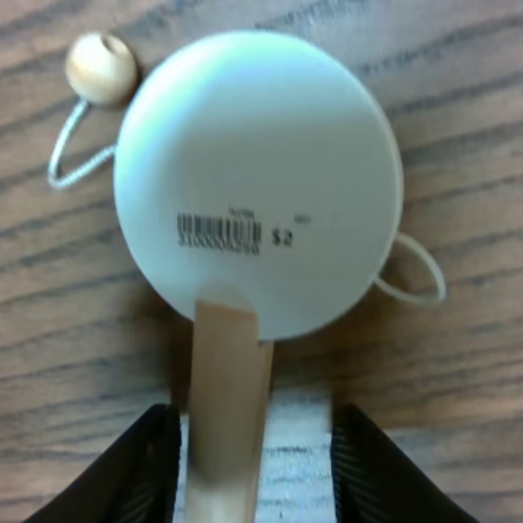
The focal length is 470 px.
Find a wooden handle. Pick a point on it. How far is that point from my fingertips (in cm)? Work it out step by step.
Where the fingertips would meet: at (246, 432), depth ≈ 9.5 cm
Wooden handle: at (230, 375), depth ≈ 8.4 cm
Ahead = object depth - fingertip depth = 8.4 - 9.5 = -1.1 cm
Right of the fingertips ≈ -0.3 cm
Down from the fingertips ≈ -1.4 cm
Distance = √(ahead² + right² + down²) = √((-1.1)² + (-0.3)² + (-1.4)²) = 1.8 cm
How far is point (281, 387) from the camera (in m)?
0.100
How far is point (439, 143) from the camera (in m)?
0.087
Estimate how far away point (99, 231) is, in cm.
9.6
